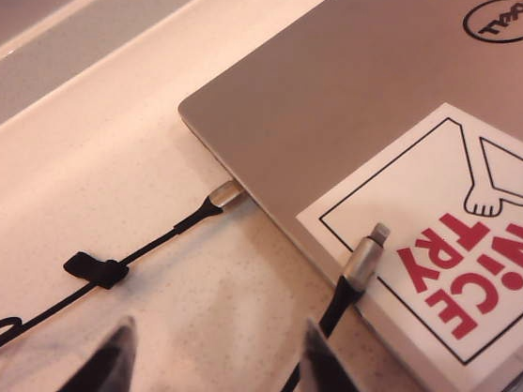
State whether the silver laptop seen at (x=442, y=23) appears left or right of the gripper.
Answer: right
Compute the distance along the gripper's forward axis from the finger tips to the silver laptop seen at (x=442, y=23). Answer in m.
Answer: 0.185
